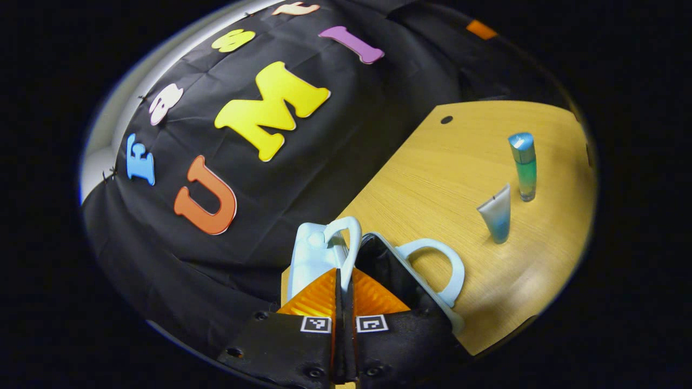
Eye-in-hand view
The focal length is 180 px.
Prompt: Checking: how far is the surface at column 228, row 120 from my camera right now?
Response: 444 mm

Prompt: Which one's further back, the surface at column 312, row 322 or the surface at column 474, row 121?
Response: the surface at column 474, row 121

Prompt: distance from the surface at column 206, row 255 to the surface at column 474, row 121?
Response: 1216 mm

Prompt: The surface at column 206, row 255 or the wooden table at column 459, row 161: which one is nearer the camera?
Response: the wooden table at column 459, row 161

